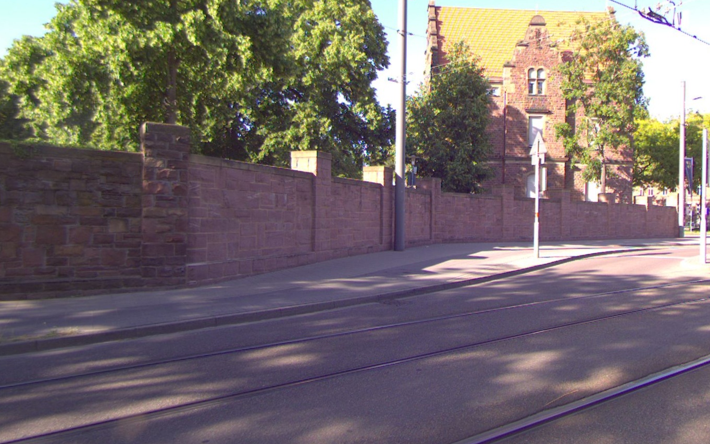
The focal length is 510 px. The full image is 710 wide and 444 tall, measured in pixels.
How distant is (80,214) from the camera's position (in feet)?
28.8

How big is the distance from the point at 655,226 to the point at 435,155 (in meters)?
18.0

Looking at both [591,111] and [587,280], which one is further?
[591,111]

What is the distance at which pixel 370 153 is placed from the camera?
33978mm

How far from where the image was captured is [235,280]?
991 centimetres

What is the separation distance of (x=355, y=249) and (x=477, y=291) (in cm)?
600

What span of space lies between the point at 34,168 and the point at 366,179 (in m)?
9.12

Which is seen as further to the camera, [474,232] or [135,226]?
[474,232]

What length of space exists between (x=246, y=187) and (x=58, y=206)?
11.1ft

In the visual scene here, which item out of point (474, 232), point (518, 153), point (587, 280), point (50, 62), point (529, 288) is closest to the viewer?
point (529, 288)

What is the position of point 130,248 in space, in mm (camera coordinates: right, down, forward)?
(-3772, 435, 9119)

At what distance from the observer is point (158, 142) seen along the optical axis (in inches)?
360

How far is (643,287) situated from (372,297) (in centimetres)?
573

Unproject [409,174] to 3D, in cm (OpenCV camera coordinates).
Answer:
(266, -220, 2465)

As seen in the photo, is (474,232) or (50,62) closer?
(50,62)

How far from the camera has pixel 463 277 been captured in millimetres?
11197

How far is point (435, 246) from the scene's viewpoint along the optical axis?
17.7 meters

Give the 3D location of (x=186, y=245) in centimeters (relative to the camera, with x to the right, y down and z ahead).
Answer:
(-300, 40, 954)

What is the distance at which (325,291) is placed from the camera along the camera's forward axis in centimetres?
893

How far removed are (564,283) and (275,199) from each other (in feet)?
21.6

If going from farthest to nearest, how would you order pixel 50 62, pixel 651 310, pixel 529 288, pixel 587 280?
pixel 50 62 > pixel 587 280 > pixel 529 288 > pixel 651 310

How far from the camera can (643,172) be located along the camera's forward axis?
62.0 m

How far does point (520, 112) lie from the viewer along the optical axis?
4211 cm
